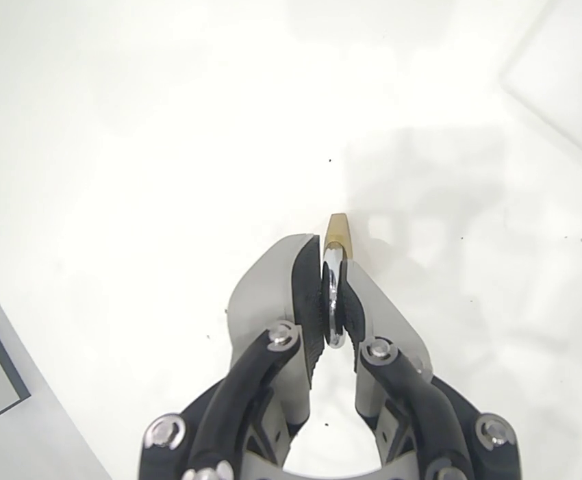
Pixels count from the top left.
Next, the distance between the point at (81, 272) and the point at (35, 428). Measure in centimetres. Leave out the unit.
193.4
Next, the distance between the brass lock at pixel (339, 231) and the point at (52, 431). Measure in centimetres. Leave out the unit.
198.8
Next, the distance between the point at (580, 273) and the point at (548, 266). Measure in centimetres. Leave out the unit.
1.4
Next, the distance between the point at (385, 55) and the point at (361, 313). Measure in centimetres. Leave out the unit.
11.1
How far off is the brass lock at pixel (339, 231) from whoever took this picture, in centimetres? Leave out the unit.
15.0
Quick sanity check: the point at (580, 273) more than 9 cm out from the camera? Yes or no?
yes
